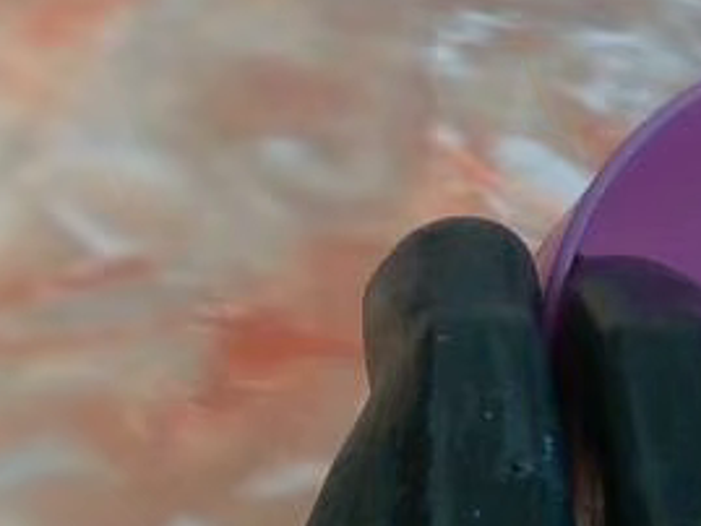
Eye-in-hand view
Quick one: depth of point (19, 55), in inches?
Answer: 15.0
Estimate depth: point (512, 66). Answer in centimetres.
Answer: 43.2
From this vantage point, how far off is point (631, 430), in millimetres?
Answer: 67
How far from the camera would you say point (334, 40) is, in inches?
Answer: 16.7
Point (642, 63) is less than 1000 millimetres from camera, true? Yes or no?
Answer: Yes.
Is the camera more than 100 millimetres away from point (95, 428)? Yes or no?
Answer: Yes.
